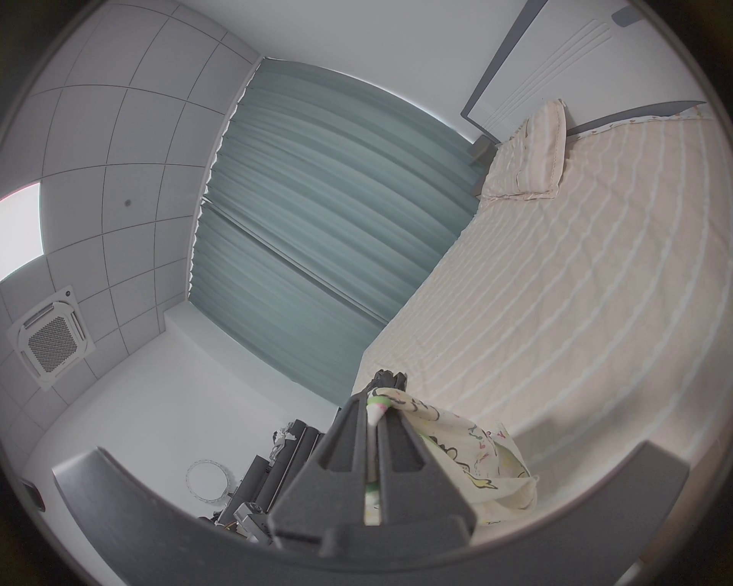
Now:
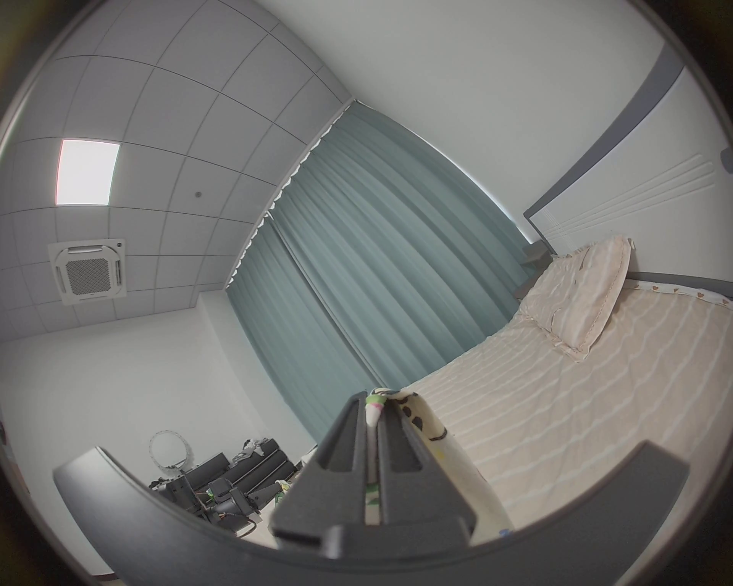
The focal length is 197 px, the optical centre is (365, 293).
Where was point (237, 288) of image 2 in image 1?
[199, 290]
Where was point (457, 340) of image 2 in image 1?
[434, 249]
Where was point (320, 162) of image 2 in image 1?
[245, 127]
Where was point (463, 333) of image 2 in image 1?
[437, 241]
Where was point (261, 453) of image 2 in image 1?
[293, 438]
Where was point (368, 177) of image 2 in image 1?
[299, 123]
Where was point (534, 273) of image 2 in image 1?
[483, 170]
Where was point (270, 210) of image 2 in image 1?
[205, 194]
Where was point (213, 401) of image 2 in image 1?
[225, 412]
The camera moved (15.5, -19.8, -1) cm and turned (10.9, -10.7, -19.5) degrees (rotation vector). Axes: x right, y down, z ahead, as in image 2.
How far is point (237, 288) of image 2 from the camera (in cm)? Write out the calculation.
Same point in image 1: (199, 290)
Lens distortion: too large to triangulate
Depth ~ 275.4 cm
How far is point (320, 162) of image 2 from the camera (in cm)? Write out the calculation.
Same point in image 1: (245, 127)
Lens distortion: too large to triangulate
Depth ~ 187.8 cm
